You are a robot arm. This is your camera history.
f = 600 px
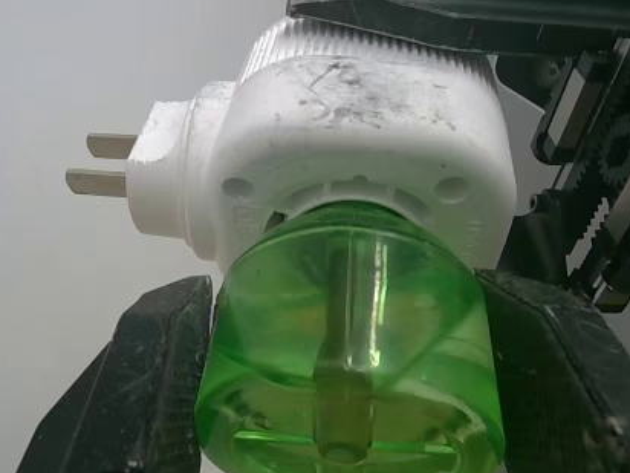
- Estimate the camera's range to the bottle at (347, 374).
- roughly 70mm
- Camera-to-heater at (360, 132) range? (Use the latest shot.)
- roughly 86mm
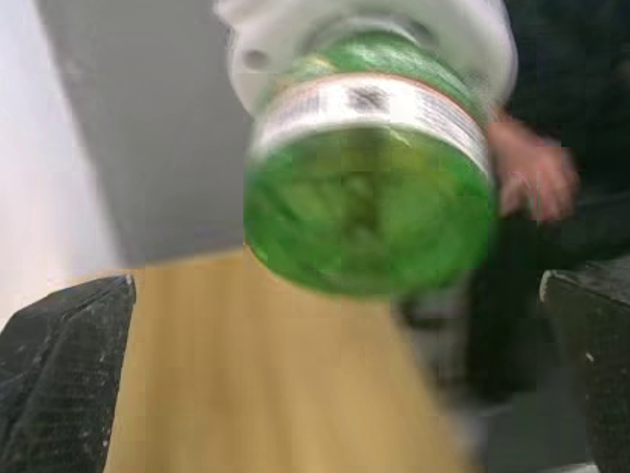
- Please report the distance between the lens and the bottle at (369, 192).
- roughly 104mm
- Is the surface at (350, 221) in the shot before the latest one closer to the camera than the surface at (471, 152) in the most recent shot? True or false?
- true
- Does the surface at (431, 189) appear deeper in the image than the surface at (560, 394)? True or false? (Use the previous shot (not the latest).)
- true
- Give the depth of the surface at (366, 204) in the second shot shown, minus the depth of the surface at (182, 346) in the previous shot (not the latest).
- 30mm
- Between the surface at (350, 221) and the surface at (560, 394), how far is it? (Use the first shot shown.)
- roughly 33mm
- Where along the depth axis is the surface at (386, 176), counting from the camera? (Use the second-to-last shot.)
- roughly 90mm
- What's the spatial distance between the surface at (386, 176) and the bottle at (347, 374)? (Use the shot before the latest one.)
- roughly 33mm
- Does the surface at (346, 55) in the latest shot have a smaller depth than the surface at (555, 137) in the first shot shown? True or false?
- true
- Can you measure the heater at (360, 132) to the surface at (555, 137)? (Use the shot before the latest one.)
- roughly 67mm
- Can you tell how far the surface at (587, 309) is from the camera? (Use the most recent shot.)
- roughly 91mm
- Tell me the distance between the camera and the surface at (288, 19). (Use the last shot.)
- roughly 121mm
